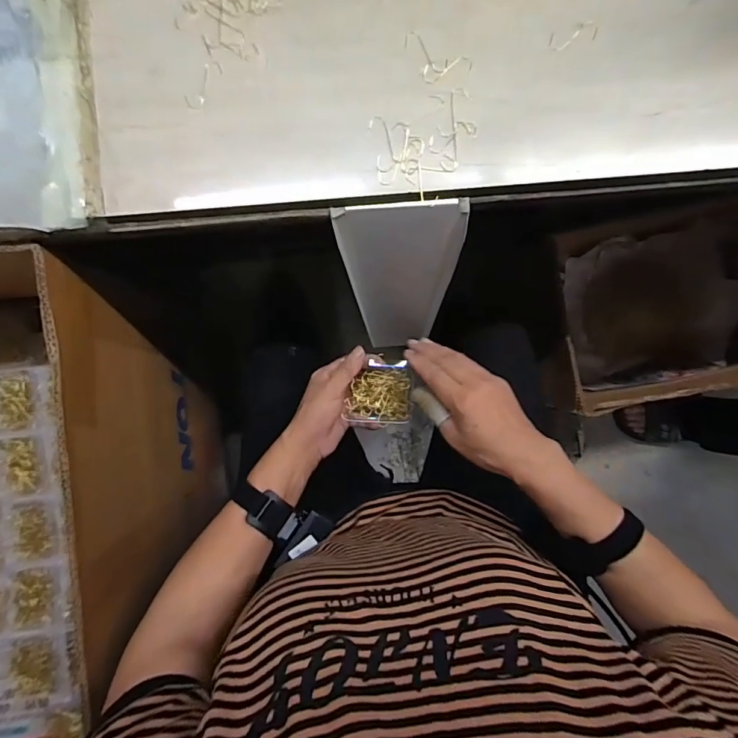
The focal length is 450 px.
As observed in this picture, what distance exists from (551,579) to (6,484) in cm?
63.9

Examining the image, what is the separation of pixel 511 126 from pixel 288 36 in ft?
0.65

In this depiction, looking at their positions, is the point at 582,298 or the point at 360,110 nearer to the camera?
the point at 360,110

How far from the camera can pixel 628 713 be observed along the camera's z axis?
23.3cm

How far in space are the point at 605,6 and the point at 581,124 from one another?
9.7 cm

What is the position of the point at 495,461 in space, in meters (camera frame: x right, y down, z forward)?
(0.111, 0.081, 0.397)

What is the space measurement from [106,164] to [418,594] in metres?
0.41

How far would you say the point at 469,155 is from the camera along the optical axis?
37.3 cm

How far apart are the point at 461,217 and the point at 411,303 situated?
0.10 m

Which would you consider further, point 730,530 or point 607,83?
point 730,530

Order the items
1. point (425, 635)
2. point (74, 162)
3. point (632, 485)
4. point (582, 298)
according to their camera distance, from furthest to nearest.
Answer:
1. point (632, 485)
2. point (582, 298)
3. point (74, 162)
4. point (425, 635)

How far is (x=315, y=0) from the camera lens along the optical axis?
1.206ft

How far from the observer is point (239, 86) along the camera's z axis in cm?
37.1

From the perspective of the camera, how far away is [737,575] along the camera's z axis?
1253mm

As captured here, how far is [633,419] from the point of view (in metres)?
1.13

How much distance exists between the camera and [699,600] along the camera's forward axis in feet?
1.22

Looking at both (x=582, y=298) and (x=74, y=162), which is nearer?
(x=74, y=162)

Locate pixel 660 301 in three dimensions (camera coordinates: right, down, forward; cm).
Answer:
(63.0, -14.5, 97.8)

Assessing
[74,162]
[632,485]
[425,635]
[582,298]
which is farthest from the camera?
[632,485]

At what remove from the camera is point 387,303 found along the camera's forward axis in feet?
1.50

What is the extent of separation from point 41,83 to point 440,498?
520 mm

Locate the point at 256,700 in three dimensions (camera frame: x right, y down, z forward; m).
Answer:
(-0.063, 0.187, 0.255)

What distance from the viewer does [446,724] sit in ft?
0.74
